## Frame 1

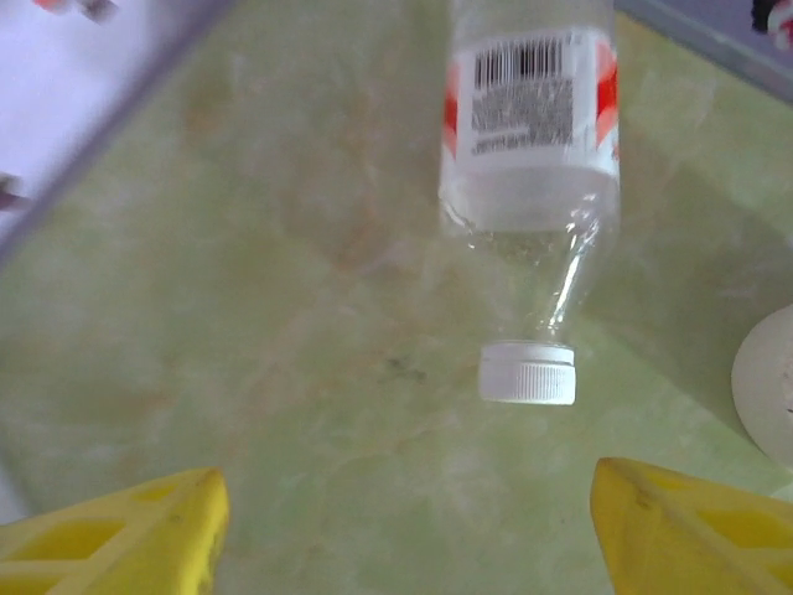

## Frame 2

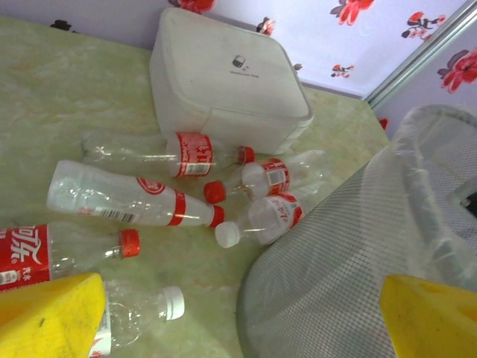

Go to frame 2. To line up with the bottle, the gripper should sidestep left.
